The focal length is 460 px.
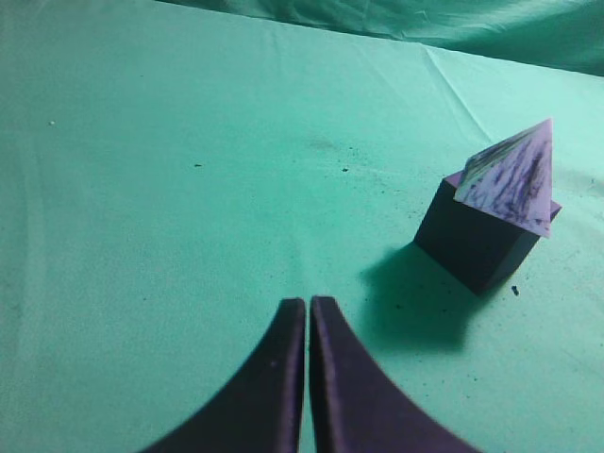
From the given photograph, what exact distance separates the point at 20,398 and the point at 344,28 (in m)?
0.619

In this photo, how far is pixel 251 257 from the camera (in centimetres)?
31.0

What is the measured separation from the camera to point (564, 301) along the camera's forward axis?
332mm

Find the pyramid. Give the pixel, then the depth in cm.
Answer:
[514, 180], 28.3 cm

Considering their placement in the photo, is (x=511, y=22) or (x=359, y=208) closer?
(x=359, y=208)

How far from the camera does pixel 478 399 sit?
10.13 inches

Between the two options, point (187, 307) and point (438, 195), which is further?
point (438, 195)

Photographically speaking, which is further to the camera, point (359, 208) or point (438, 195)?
point (359, 208)

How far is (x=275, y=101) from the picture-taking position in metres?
0.478

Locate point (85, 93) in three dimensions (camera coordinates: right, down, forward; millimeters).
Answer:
(-195, -105, 421)

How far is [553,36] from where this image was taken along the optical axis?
729mm

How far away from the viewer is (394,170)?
425mm

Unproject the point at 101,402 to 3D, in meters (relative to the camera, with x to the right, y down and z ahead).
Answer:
(-0.095, 0.090, 0.221)

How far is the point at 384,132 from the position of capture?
1.553 ft

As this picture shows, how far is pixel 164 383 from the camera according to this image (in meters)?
0.233

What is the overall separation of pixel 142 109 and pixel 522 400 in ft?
1.203

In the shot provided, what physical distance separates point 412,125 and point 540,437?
1.069 ft

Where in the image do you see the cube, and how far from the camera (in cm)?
(472,241), 30.9 cm

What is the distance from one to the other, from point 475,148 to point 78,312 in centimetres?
39.7
